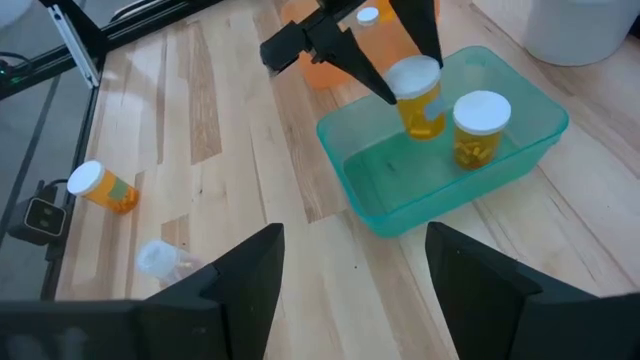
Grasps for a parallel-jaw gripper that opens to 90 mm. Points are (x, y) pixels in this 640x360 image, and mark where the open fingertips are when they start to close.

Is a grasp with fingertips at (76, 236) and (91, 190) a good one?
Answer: No

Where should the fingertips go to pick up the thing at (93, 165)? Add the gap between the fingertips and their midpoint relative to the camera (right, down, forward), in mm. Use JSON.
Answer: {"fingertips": [[85, 211], [122, 168]], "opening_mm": 66, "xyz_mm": [-272, 7, 399]}

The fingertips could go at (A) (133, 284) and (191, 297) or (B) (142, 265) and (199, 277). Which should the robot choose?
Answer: B

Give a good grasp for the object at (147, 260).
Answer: [[157, 290], [186, 241]]

